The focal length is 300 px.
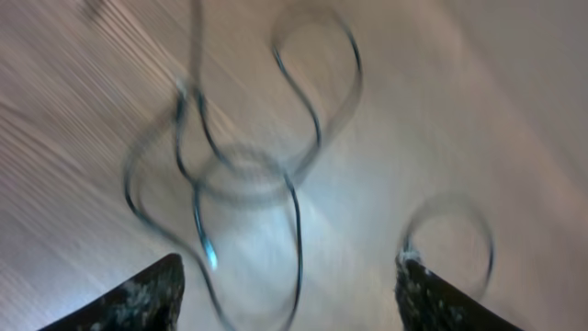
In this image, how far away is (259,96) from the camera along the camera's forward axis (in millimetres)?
394

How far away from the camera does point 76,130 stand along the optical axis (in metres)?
0.34

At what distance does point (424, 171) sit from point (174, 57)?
382 millimetres

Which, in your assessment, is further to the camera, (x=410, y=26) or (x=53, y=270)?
(x=410, y=26)

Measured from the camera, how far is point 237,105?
386mm

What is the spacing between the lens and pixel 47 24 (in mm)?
339

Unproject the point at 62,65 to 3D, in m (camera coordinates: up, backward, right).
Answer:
(0.116, -0.340, -0.268)

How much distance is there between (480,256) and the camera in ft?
1.51

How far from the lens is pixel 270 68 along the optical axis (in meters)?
0.40

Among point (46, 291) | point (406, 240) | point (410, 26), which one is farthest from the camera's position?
point (410, 26)

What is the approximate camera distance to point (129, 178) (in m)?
0.35

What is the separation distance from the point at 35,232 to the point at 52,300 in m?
0.08

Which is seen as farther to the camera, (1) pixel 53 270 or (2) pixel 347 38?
(2) pixel 347 38

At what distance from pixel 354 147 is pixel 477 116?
8.88 inches

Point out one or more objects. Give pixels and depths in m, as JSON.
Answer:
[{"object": "bluish glare", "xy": [275, 229], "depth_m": 0.385}]

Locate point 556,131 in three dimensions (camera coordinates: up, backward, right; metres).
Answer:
(0.060, -0.502, 0.444)

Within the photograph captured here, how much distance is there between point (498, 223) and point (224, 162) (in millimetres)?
435

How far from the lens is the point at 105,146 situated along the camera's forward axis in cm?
34.5
